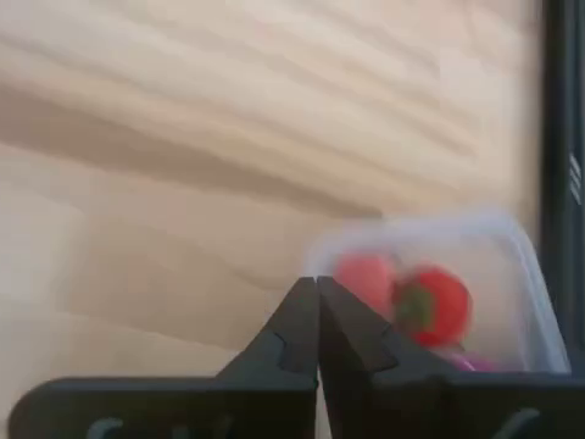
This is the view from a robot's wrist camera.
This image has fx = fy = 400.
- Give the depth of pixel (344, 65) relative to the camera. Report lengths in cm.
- About 24.6 centimetres from the camera.
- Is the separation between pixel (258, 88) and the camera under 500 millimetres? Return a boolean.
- True
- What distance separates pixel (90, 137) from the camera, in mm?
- Maybe 183 millimetres.
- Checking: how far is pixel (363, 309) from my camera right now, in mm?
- It's 84 millimetres away.
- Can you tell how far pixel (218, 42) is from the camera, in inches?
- Roughly 8.6 inches from the viewpoint.
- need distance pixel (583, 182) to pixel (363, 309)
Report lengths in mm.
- They're about 273 millimetres apart.
